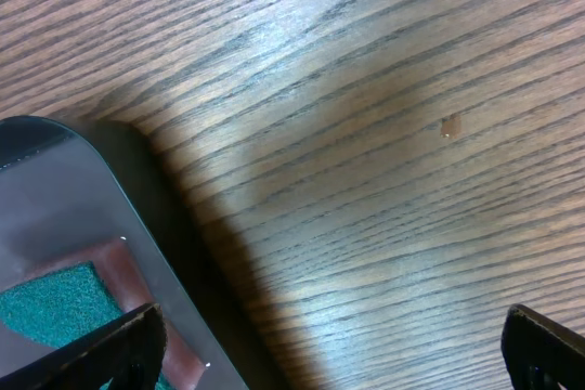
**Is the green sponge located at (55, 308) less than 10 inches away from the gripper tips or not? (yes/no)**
yes

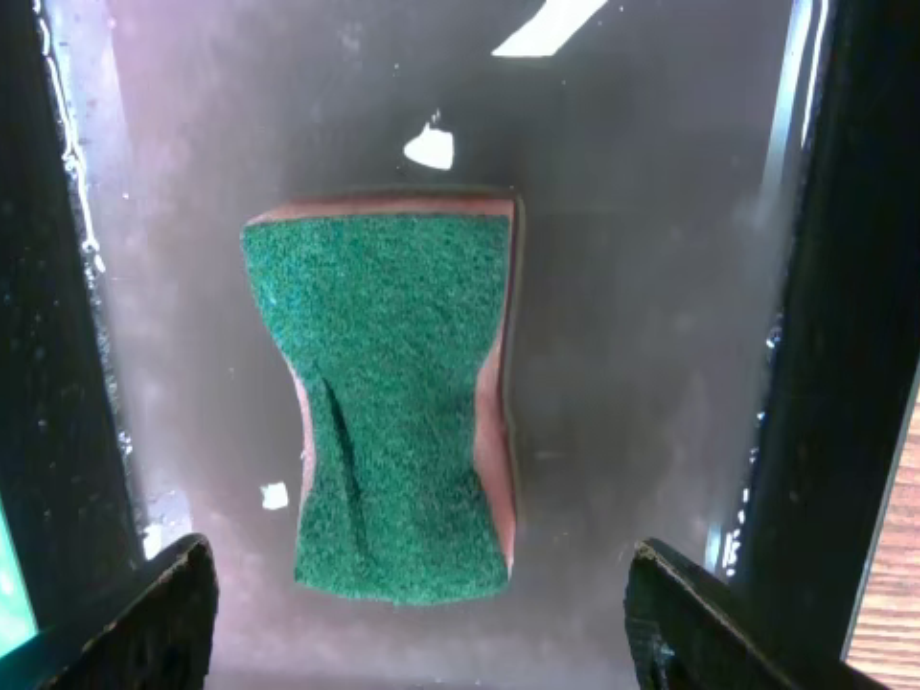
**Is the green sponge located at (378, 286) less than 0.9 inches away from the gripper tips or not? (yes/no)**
no

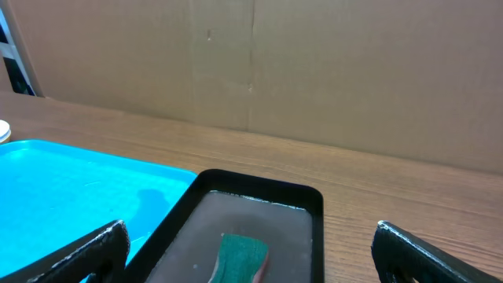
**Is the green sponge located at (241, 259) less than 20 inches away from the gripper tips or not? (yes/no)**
yes

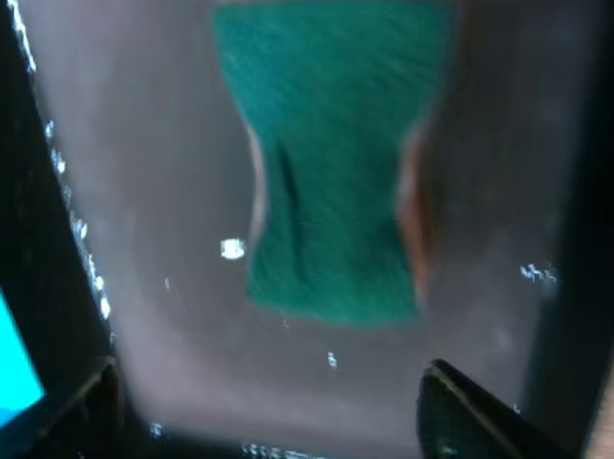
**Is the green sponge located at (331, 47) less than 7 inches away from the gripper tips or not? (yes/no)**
yes

